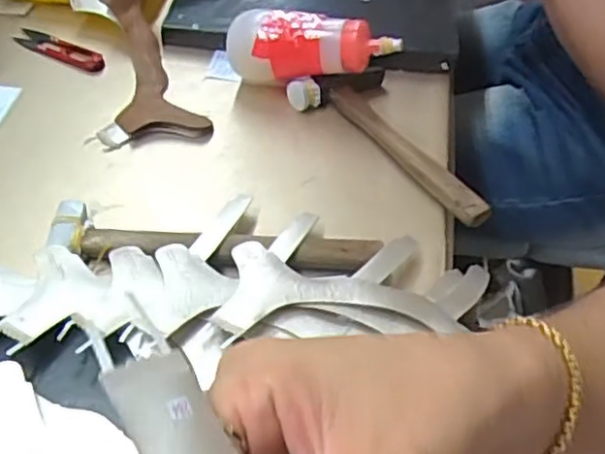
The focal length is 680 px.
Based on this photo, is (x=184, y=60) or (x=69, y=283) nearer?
(x=69, y=283)

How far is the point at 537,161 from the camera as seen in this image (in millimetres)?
740

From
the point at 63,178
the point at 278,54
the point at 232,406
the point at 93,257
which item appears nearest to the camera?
the point at 232,406

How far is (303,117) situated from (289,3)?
16.4 centimetres

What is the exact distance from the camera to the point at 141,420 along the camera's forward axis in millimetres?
154

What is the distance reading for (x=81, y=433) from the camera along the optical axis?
1.291 feet

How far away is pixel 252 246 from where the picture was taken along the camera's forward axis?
49.6 cm

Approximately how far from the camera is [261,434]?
17.6 cm

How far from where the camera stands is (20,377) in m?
0.40

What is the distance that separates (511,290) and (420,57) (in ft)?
2.08

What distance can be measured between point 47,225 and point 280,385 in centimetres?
39.6

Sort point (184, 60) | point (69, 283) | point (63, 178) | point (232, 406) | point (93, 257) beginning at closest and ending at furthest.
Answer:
point (232, 406) < point (69, 283) < point (93, 257) < point (63, 178) < point (184, 60)

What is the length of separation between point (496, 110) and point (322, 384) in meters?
0.65

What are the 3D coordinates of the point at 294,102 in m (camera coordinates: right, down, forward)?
(-0.008, -0.115, 0.630)

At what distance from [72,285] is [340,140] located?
0.901 ft

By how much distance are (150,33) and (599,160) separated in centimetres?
48.1

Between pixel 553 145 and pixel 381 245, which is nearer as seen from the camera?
pixel 381 245

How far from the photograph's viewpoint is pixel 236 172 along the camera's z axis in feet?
1.91

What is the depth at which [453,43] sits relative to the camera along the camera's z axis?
0.68m

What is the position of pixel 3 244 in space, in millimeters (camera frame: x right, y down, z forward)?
(-236, 14, 524)

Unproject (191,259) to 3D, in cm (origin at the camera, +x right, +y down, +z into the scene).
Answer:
(-7.9, 2.3, 48.3)

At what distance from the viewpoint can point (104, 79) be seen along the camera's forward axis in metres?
0.67

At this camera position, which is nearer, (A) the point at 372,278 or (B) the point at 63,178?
(A) the point at 372,278
